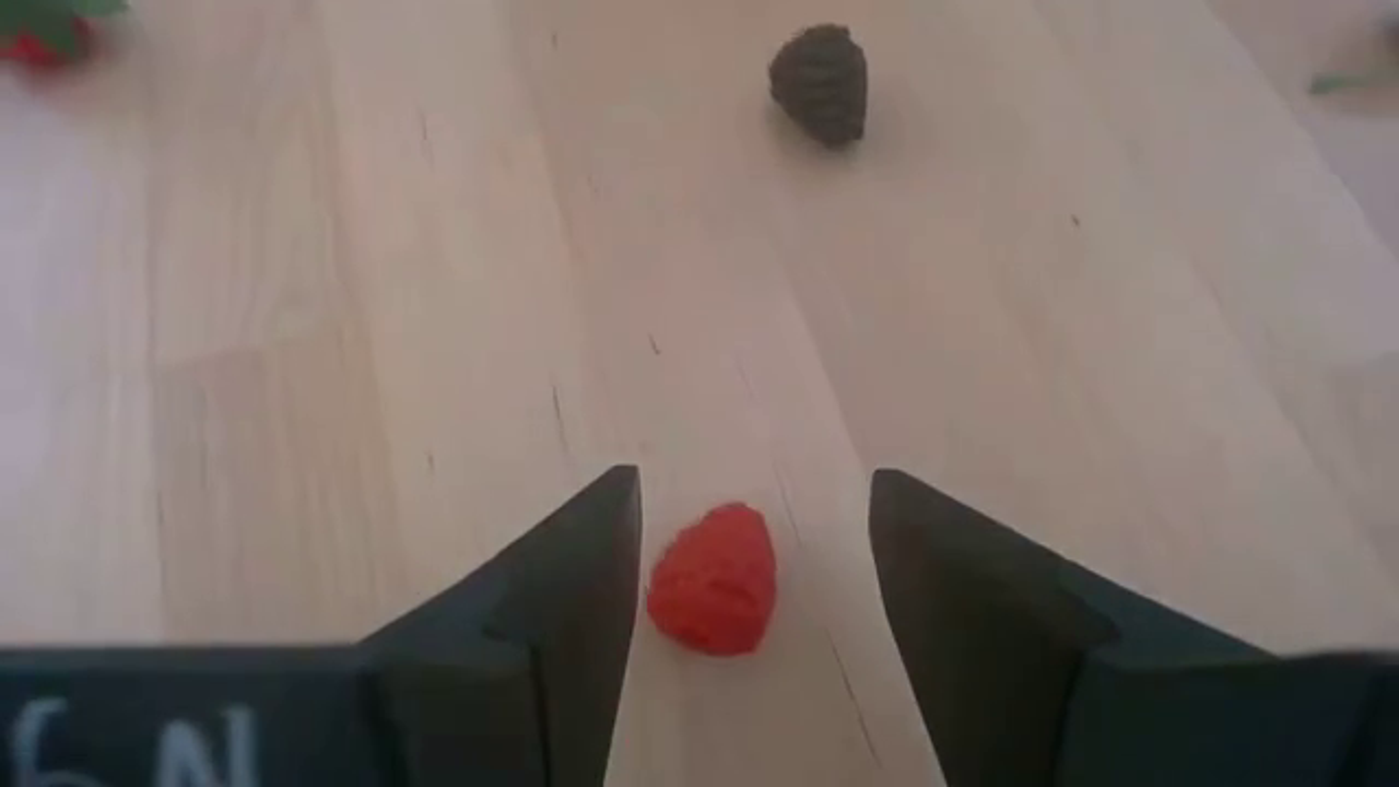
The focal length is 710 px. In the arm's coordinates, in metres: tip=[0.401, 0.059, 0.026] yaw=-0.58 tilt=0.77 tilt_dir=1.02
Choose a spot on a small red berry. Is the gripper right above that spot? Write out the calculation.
Small red berry: at (715, 580)
Spot straight below the gripper: (760, 540)
Gap right in the picture ≈ -0.008 m
Gap up in the picture ≈ -0.008 m
Picture right, in the arm's axes = (cos(yaw), sin(yaw)) = (cos(-0.58), sin(-0.58)) = (0.836, -0.548)
Picture up, in the arm's axes = (-sin(yaw), cos(yaw)) = (0.548, 0.836)
Move = gap right × picture right + gap up × picture up = -0.008 × (0.836, -0.548) + (-0.008) × (0.548, 0.836) = (-0.011, -0.002) m
Target = tip + move = (0.401, 0.059) + (-0.011, -0.002) = (0.390, 0.057) m
Length of the move = √((-0.011)² + (-0.002)²) = 0.011 m
Lined up (within 0.02 m)? 0.011 < 0.02, so yes
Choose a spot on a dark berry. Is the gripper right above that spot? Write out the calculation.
Dark berry: at (820, 81)
Spot straight below the gripper: (760, 540)
Gap right in the picture ≈ 0.018 m
Gap up in the picture ≈ 0.106 m
Picture right, in the arm's axes = (cos(yaw), sin(yaw)) = (cos(-0.58), sin(-0.58)) = (0.836, -0.548)
Picture up, in the arm's axes = (-sin(yaw), cos(yaw)) = (0.548, 0.836)
Move = gap right × picture right + gap up × picture up = 0.018 × (0.836, -0.548) + 0.106 × (0.548, 0.836) = (0.073, 0.079) m
Target = tip + move = (0.401, 0.059) + (0.073, 0.079) = (0.474, 0.138) m
Length of the move = √(0.073² + 0.079²) = 0.108 m
Lined up (within 0.02 m)? 0.108 ≥ 0.02, so no
